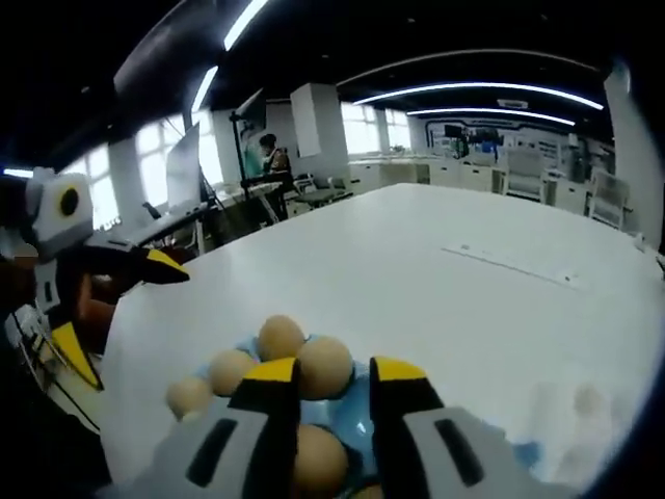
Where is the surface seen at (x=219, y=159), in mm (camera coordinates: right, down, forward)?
(-2301, -1939, 3591)

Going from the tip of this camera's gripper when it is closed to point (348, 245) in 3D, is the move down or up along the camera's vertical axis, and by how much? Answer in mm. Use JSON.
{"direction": "up", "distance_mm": 76}

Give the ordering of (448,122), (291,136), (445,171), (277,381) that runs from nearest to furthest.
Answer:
(277,381) → (445,171) → (291,136) → (448,122)

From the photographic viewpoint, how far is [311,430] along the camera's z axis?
84 mm

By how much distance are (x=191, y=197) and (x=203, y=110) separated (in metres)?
4.45

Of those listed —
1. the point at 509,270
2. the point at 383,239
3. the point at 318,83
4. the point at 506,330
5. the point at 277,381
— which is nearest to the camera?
the point at 277,381

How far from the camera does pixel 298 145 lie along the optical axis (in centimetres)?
405.6

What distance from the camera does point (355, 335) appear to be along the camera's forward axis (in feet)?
0.69

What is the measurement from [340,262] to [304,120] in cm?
431.3

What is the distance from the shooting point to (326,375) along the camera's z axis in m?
0.12

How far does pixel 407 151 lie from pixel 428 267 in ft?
19.79

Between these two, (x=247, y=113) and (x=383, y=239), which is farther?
(x=247, y=113)

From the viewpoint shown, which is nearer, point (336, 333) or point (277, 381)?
point (277, 381)

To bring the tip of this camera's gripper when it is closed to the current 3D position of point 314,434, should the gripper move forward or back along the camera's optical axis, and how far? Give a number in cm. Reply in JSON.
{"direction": "back", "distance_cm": 4.6}

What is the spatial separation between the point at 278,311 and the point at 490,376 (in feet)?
0.80

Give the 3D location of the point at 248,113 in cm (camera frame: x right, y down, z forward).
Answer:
(-69.1, -114.3, 136.8)

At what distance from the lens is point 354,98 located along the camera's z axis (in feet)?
15.11

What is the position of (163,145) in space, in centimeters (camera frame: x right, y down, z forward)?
(-314.6, -205.2, 266.1)

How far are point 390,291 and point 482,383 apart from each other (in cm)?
16.0

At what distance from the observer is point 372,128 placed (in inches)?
208.56

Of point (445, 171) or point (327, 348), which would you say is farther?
point (445, 171)

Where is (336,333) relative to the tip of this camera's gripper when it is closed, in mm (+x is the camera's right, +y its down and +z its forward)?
(-11, 23, 88)

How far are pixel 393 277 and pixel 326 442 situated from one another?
24.0 centimetres

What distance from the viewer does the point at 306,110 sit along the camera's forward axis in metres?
3.55

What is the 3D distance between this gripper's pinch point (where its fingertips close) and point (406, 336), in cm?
9.2

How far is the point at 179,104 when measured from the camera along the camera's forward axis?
249.4 cm

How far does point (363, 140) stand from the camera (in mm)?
5199
